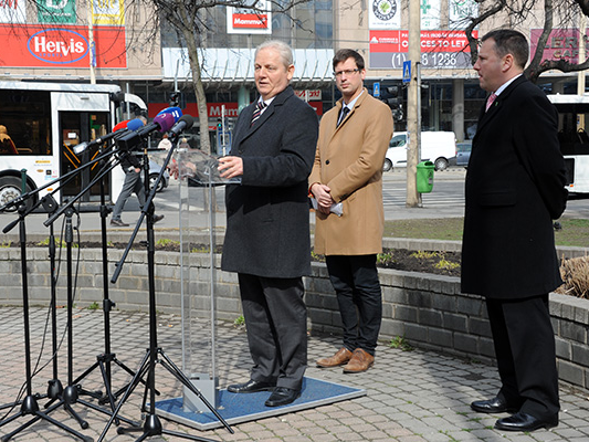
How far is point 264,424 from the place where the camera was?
475 centimetres

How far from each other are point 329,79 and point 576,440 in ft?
165

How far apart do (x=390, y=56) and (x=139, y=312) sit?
47.9m

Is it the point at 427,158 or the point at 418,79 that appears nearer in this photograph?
the point at 418,79

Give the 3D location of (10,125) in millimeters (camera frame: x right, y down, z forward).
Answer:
(-6673, -2246, 20263)

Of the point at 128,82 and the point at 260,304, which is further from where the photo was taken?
the point at 128,82

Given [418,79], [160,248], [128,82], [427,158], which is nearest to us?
[160,248]

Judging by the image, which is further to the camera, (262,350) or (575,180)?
(575,180)

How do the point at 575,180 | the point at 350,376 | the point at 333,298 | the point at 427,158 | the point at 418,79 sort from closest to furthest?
1. the point at 350,376
2. the point at 333,298
3. the point at 418,79
4. the point at 575,180
5. the point at 427,158

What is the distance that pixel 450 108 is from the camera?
58355 millimetres

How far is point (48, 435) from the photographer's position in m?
4.60

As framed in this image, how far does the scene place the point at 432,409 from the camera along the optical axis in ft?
16.4

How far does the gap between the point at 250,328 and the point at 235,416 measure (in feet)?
2.19

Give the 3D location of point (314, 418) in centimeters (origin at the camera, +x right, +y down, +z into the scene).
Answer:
(11, 111, 486)

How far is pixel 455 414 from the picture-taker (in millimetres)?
4865

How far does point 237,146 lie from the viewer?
5141 millimetres

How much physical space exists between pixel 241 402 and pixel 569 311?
2.07 m

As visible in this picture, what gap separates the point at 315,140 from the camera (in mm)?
5035

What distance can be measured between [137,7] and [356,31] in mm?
40062

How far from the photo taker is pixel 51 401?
4925 mm

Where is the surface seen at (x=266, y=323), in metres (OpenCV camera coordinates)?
(-0.17, 0.63, 5.28)

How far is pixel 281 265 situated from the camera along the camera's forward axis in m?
4.97

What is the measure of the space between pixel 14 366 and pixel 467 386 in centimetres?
323
